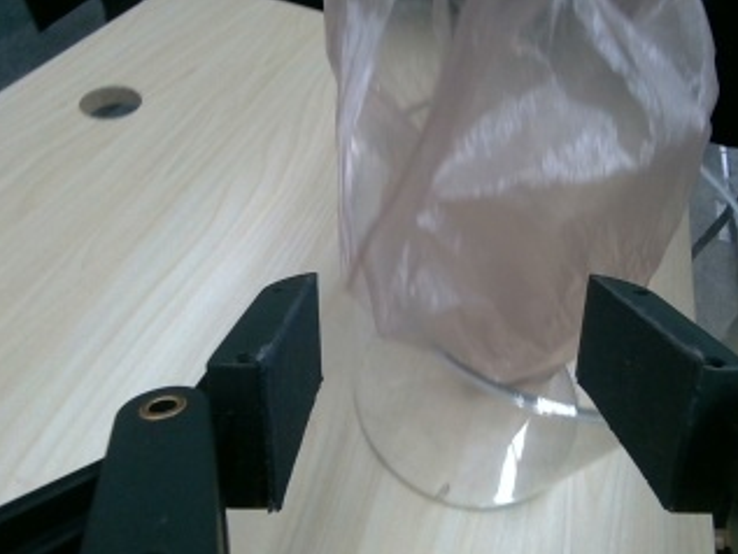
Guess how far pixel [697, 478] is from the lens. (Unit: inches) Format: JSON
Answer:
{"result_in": 2.8}
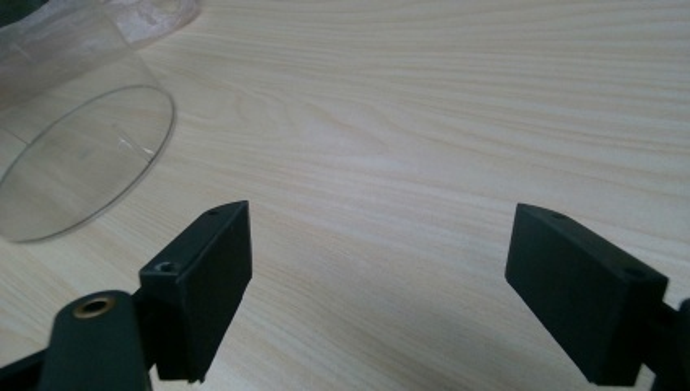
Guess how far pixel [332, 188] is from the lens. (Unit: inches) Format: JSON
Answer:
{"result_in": 6.9}
